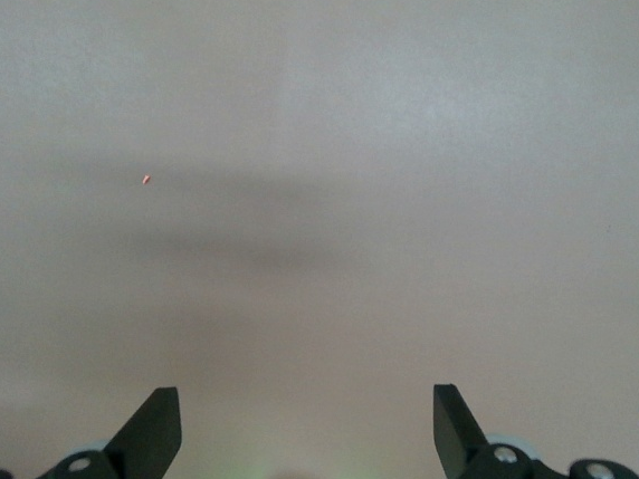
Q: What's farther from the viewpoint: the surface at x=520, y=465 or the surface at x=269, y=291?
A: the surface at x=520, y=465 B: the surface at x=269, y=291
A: B
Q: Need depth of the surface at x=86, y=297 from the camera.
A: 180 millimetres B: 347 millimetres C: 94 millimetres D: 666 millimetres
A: D
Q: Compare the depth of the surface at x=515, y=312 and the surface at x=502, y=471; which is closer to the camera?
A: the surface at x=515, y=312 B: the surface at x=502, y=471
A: B
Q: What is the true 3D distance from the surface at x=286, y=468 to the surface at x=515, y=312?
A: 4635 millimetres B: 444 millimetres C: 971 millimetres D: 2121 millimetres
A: B
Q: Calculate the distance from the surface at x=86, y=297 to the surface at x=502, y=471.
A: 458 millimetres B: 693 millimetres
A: B
